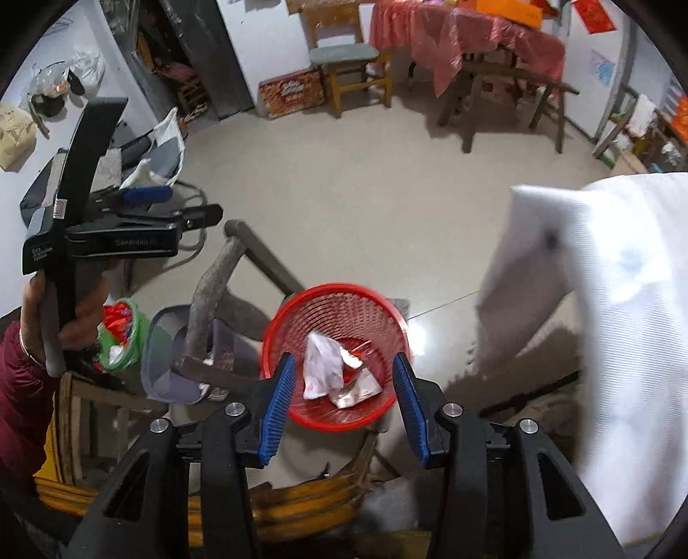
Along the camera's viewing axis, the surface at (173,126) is 33 inches out.
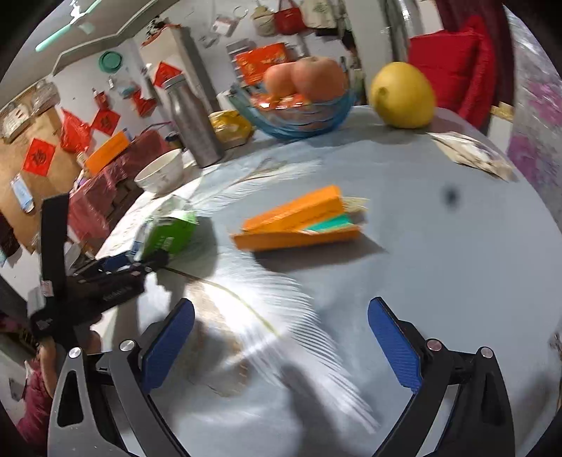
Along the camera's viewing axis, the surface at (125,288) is 5 inches out.
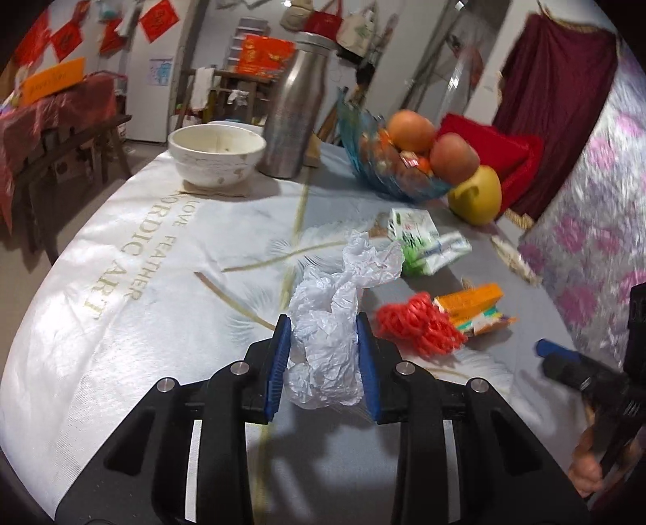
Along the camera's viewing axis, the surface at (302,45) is 9 inches out.
